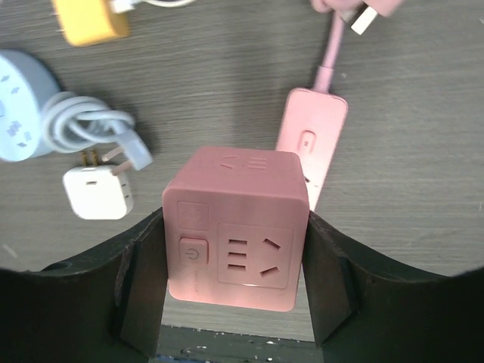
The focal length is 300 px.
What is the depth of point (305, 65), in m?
0.233
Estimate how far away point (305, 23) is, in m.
0.223
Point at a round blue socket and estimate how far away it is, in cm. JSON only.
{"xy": [27, 83], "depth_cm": 24.8}
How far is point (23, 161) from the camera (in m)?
0.324
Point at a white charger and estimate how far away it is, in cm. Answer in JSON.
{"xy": [100, 196], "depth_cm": 30.0}
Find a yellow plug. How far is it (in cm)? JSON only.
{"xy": [88, 22], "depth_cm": 22.7}
